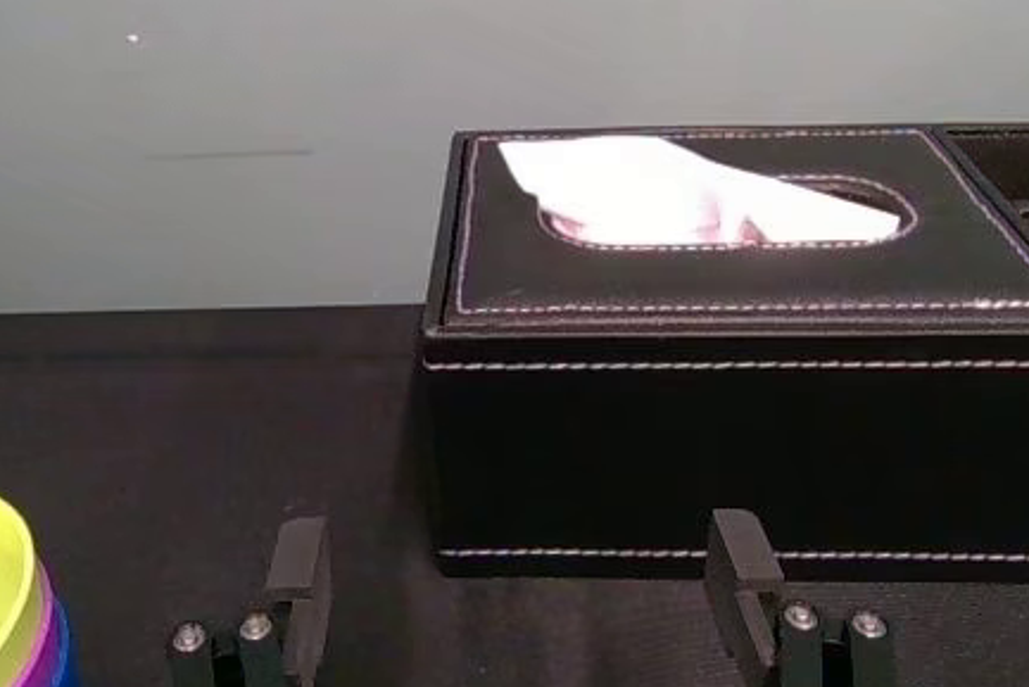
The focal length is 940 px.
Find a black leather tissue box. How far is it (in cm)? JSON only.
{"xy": [963, 395], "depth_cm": 24.3}
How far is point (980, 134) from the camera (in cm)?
33.4
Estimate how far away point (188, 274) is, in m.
0.73
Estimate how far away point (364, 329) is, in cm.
40.6
